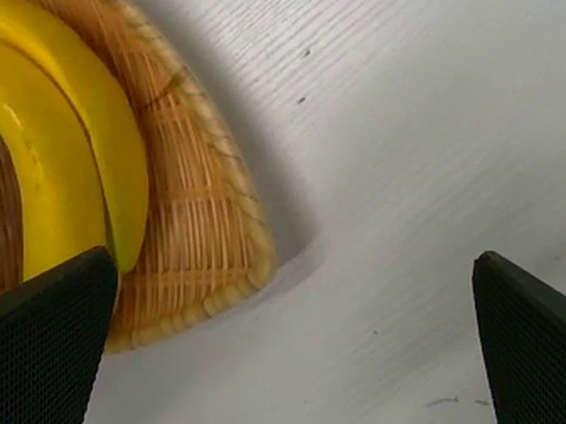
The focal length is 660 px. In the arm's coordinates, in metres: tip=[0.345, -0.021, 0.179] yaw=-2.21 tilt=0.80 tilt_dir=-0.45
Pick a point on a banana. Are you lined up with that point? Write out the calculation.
Banana: at (37, 123)
Spot straight below the gripper: (373, 191)
Gap right in the picture ≈ -0.122 m
Gap up in the picture ≈ 0.032 m
Picture right, in the arm's axes = (cos(yaw), sin(yaw)) = (cos(-2.21), sin(-2.21)) = (-0.597, -0.803)
Picture up, in the arm's axes = (-sin(yaw), cos(yaw)) = (0.803, -0.597)
Move = gap right * picture right + gap up * picture up = -0.122 * (-0.597, -0.803) + 0.032 * (0.803, -0.597) = (0.099, 0.079) m
New position = tip + move = (0.345, -0.021) + (0.099, 0.079) = (0.444, 0.058) m
Length of the move = sqrt(0.099^2 + 0.079^2) = 0.127 m
Lined up (within 0.02 m)? 0.127 >= 0.02, so no
